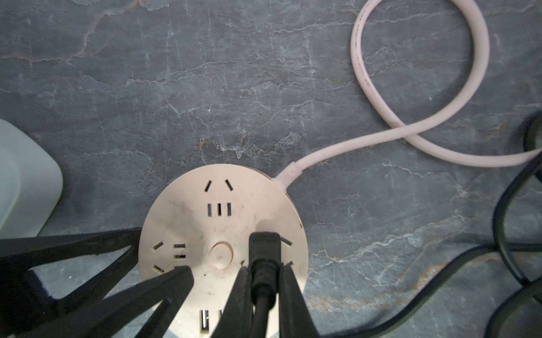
How much space is there between your fingertips and the round hub at [188, 222]? No need to be exact. Say it as you would aloud.
Six centimetres.

How much more forward travel do the fingers need to be level with the black plug at [264, 248]? No need to be exact. Say it as you would aloud.
One centimetre.

